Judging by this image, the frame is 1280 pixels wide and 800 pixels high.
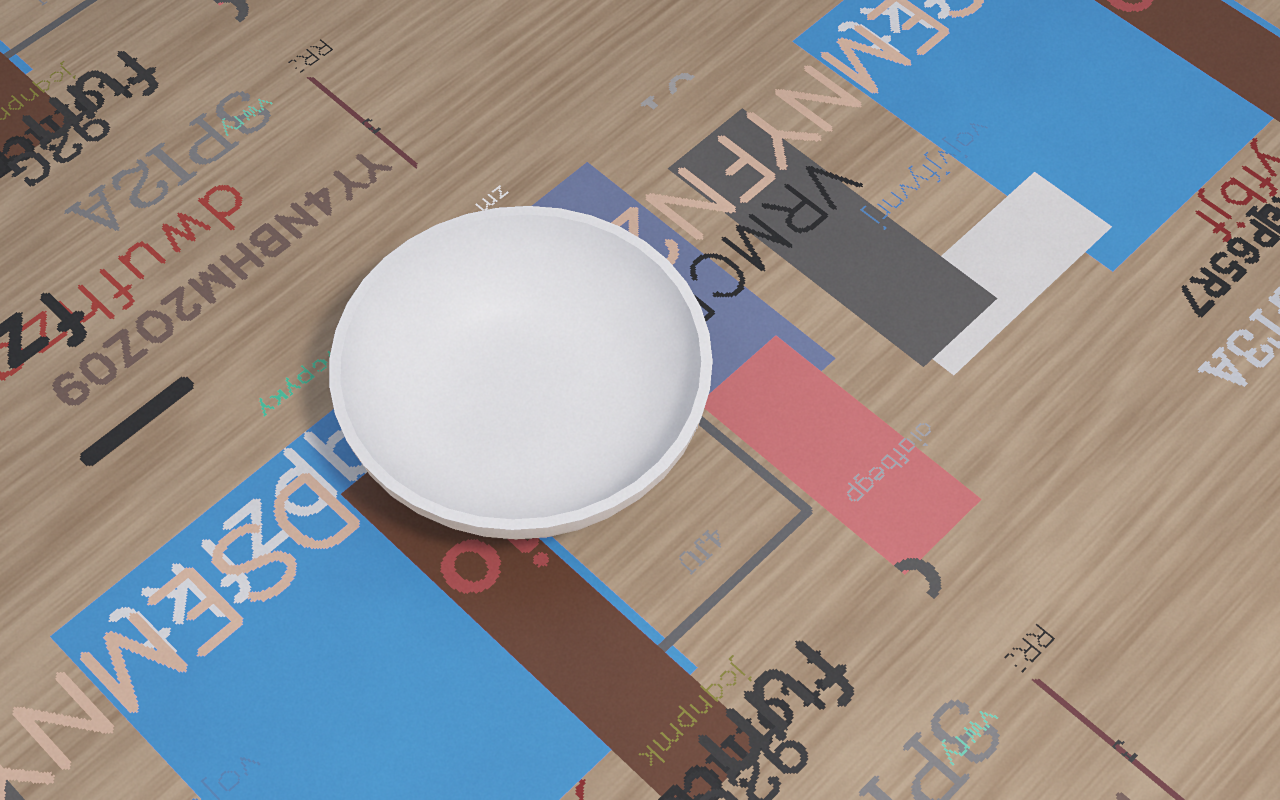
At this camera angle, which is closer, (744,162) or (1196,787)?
(1196,787)

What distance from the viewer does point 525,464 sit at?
0.53m

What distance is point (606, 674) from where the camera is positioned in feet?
1.65

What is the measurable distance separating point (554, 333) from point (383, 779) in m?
0.14

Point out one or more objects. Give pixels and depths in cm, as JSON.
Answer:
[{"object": "bowl", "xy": [521, 371], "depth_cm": 54.8}]

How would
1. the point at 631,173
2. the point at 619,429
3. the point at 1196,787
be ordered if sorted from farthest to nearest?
1. the point at 631,173
2. the point at 619,429
3. the point at 1196,787

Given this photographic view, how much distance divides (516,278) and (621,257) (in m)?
0.03

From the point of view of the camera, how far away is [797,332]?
0.56 m

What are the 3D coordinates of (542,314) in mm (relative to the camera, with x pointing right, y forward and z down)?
(-28, 555, -25)

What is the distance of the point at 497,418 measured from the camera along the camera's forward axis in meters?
0.54

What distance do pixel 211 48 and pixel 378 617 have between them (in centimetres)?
20.9

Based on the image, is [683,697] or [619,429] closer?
[683,697]

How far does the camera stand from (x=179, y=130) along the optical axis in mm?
598

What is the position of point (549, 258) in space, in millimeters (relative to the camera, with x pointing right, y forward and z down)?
(-26, 552, -40)

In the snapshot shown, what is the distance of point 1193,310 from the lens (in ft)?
1.85

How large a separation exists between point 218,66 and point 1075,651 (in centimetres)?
31.9

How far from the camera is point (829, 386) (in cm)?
55.0

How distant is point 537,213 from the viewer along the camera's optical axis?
0.54 meters
